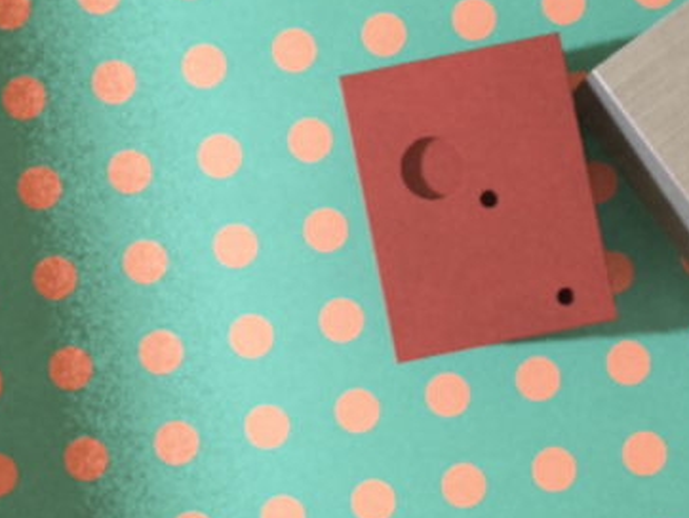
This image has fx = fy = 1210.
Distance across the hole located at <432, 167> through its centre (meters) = 0.022
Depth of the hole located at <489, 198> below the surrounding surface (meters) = 0.010
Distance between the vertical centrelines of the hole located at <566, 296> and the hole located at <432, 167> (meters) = 0.064
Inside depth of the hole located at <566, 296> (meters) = 0.010
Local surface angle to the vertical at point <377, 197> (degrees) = 90
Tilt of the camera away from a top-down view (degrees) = 3
